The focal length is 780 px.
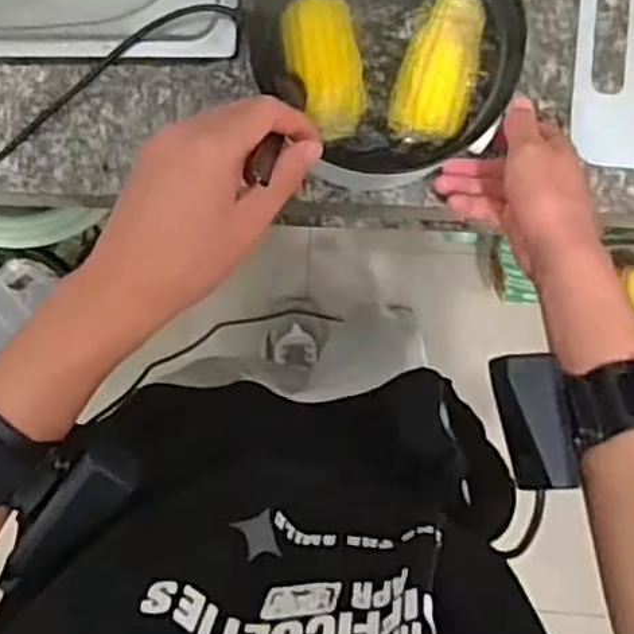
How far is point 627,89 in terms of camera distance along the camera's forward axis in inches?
23.45

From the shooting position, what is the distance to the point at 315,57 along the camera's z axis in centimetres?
49.7

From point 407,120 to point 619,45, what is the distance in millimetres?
209

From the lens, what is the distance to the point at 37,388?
35.3cm

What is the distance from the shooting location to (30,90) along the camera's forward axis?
1.953 ft

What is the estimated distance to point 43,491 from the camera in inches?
14.56

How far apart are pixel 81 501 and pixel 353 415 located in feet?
0.810

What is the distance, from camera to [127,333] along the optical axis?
1.197 feet

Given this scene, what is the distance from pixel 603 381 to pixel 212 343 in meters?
0.959

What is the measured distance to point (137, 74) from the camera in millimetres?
598

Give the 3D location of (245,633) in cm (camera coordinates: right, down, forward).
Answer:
(-2.9, 11.5, 30.7)

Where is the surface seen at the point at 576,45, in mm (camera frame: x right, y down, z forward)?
(198, -213, 599)

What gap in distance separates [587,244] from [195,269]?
230 millimetres

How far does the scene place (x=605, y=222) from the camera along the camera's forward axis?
0.617 meters

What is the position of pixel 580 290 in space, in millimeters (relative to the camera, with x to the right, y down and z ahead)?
(145, -19, 455)

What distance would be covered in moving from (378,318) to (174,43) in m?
0.398

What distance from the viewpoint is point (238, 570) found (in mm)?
334
